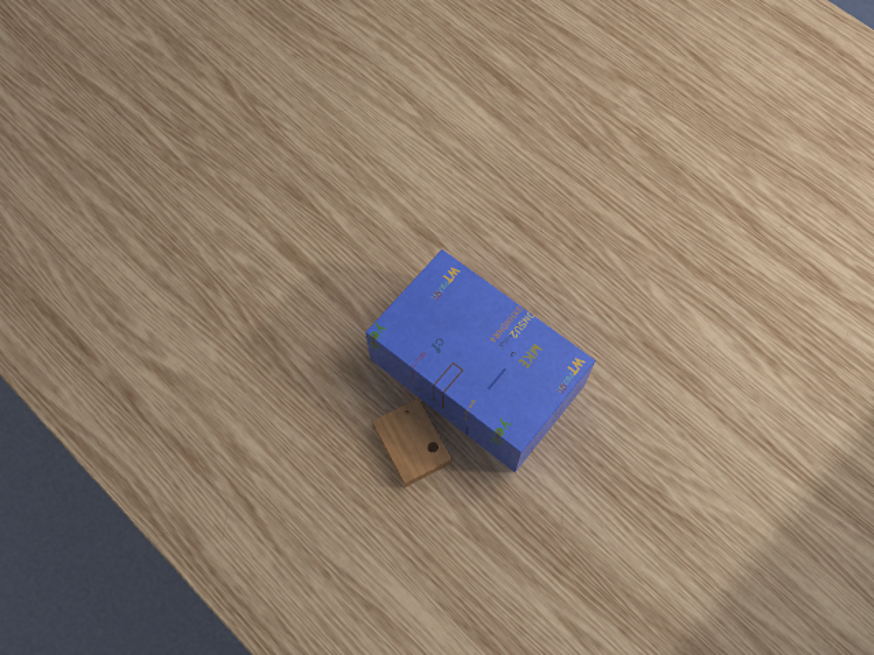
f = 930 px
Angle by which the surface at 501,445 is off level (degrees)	89
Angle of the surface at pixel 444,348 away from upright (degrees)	90
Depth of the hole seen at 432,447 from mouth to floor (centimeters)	1.6
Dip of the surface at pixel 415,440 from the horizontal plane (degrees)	0
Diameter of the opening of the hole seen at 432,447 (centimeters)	1.2
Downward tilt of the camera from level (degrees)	67
